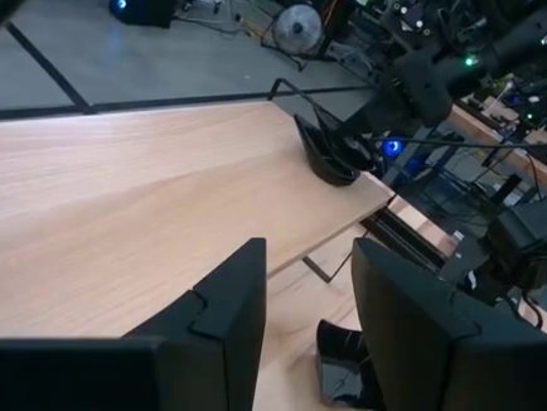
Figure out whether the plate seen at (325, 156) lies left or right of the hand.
right
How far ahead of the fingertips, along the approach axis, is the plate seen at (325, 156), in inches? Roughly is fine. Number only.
12
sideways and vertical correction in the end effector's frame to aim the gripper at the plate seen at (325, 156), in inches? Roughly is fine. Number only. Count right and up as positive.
[2, -2]
